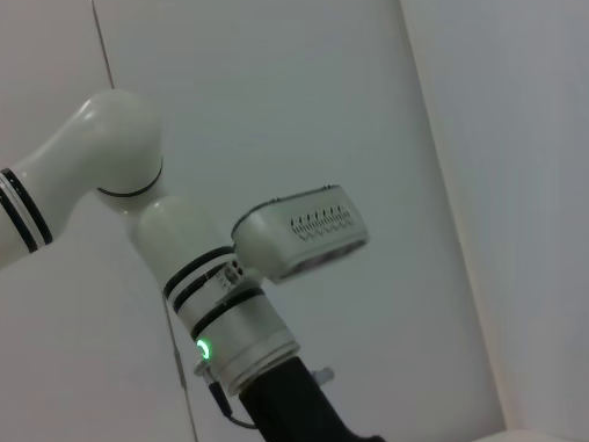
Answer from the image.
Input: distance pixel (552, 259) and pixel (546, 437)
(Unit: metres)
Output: 0.207 m
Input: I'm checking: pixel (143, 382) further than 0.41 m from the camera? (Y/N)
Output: Y
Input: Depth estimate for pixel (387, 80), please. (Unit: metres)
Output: 0.916 m
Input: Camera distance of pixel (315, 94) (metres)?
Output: 0.888 m
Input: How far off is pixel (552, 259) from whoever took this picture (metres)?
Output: 0.774 m
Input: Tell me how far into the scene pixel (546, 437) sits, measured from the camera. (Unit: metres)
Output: 0.809 m
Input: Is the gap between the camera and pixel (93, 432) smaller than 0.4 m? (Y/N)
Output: N
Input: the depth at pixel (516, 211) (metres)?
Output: 0.813 m
